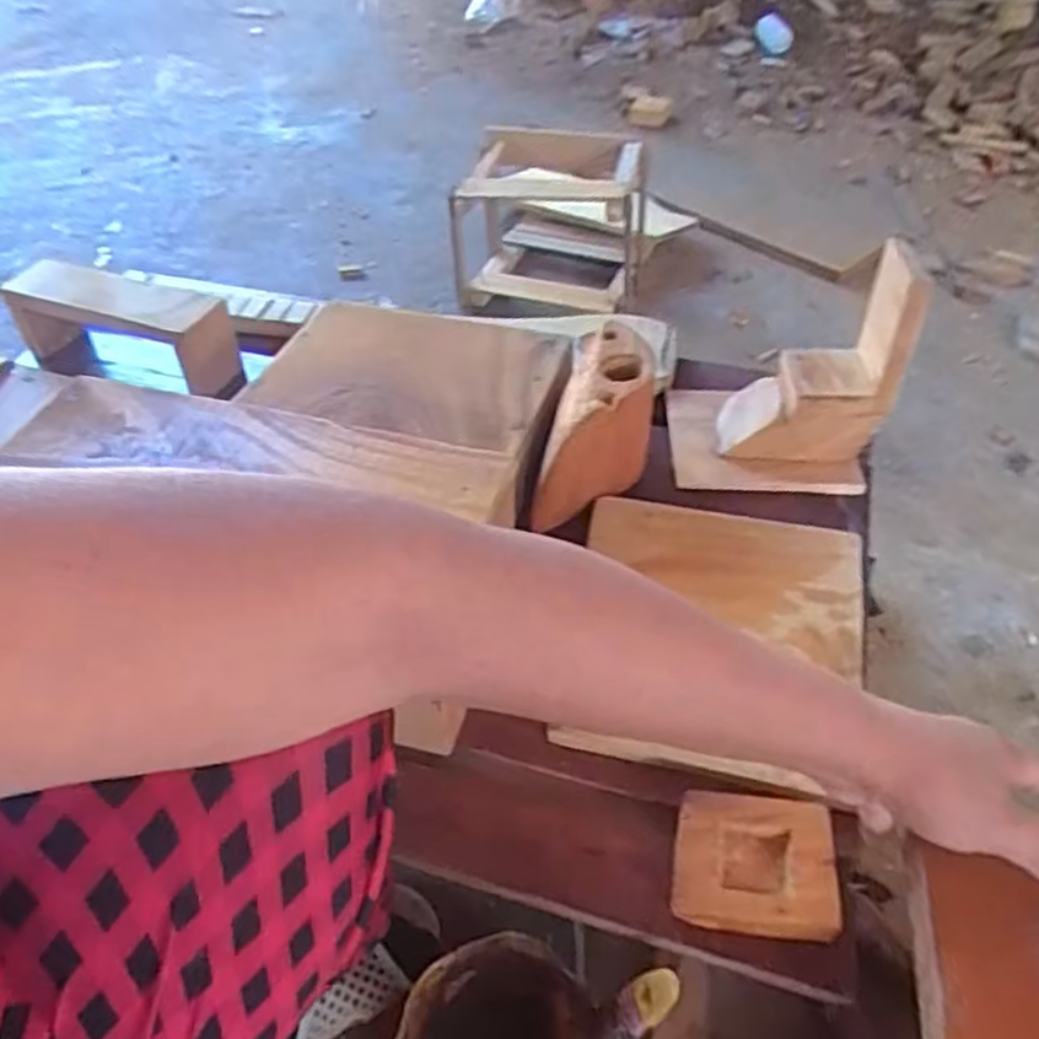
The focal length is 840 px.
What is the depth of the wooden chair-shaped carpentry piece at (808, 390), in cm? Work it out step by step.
Endpoints: (673, 473), (929, 294)
True size ≈ 24.0 cm
Size in pixels = sqrt((929 - 673)^2 + (473 - 294)^2) = 312 px
Depth = focal length * true size / size in pixels = 840 * 24.0 / 312 = 64.6 cm
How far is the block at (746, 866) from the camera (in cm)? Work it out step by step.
Endpoints: (671, 873), (838, 873)
True size ≈ 9.0 cm
Size in pixels = 838 - 671 = 167 px
Depth = focal length * true size / size in pixels = 840 * 9.0 / 167 = 45.3 cm
